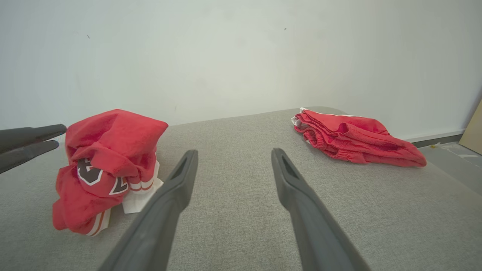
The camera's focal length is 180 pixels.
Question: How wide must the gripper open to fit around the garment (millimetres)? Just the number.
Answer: 110

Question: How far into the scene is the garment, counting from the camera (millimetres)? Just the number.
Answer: 185

